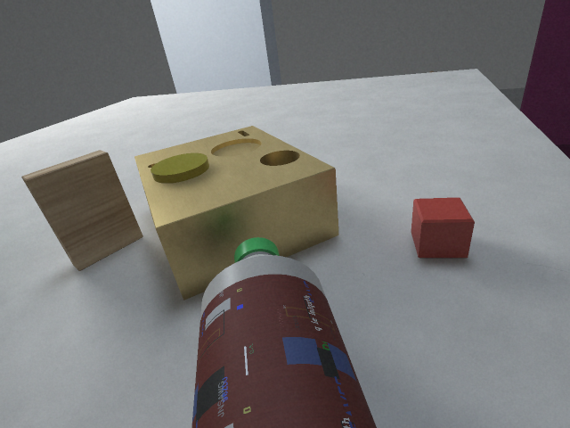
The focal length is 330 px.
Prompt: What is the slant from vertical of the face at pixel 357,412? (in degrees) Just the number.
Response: 40

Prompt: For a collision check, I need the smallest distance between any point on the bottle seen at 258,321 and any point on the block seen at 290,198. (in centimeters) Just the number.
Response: 2

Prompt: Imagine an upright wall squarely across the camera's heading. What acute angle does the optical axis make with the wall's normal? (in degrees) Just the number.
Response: 30

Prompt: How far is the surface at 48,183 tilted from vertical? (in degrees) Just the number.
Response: 0

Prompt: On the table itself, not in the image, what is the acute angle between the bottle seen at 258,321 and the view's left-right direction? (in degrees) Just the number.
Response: 80

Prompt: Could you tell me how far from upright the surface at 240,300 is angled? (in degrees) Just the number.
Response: 78

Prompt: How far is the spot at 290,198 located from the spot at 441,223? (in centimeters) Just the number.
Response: 11

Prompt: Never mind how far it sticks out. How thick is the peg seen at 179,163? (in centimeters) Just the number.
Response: 5

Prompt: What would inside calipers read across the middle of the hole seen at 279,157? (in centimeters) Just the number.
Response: 4

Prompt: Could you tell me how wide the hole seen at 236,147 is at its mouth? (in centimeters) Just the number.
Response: 5

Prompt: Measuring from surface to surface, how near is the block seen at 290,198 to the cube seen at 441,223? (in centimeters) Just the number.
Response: 6

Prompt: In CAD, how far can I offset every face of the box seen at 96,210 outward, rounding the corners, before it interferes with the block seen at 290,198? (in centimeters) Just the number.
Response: 2

